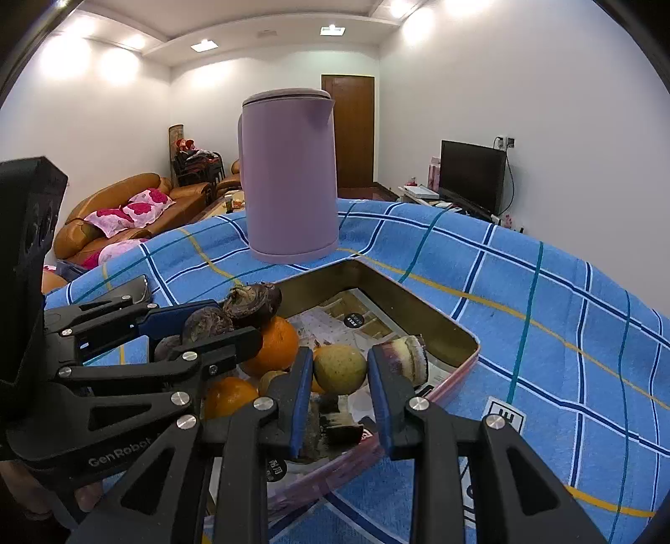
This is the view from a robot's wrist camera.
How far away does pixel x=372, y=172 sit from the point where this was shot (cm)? 406.6 cm.
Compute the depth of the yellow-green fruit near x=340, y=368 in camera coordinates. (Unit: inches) 4.3 in.
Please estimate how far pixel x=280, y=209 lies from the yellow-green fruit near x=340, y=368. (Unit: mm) 246 mm.
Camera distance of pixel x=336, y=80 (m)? 3.123 m.
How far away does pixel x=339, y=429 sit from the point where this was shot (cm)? 11.5 cm.
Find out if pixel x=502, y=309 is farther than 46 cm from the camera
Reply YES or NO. NO.
